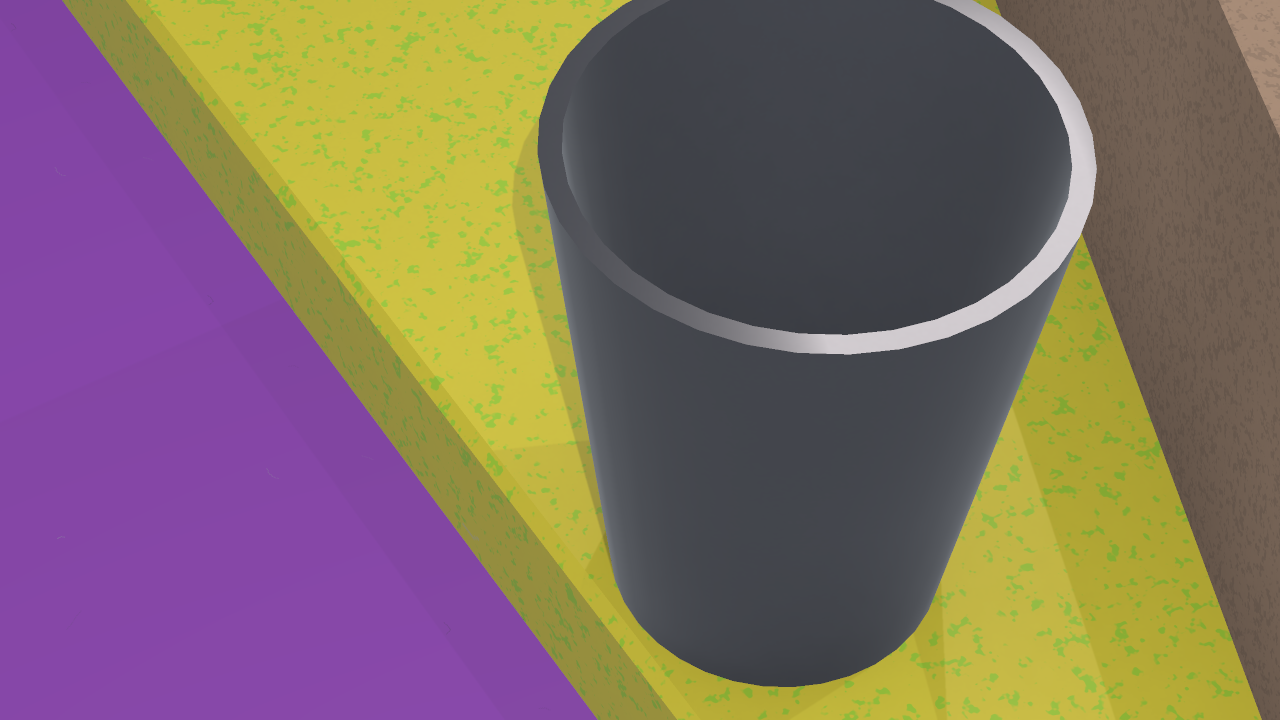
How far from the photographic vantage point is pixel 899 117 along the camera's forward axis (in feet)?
1.23

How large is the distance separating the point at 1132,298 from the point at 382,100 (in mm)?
129

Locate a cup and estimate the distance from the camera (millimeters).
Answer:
[802, 226], 390 millimeters

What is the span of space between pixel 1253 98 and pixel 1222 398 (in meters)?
0.05

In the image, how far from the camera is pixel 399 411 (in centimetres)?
44.1

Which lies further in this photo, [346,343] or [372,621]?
[372,621]

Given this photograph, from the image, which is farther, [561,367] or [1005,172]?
[561,367]

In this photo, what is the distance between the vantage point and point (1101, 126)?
431 millimetres

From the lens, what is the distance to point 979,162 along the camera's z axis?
1.206ft

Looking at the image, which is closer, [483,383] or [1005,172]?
[1005,172]

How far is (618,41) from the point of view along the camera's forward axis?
35.5cm

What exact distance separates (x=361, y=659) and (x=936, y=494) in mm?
800

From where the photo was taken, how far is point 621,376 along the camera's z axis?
1.122 ft

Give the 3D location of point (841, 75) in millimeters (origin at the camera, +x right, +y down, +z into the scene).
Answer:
(27, -38, 372)

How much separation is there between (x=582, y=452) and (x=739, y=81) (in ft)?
0.23

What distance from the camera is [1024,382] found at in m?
0.43

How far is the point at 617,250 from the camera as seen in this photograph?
37.4 cm

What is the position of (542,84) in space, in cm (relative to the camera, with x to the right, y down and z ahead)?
(-1.6, -4.6, 46.7)
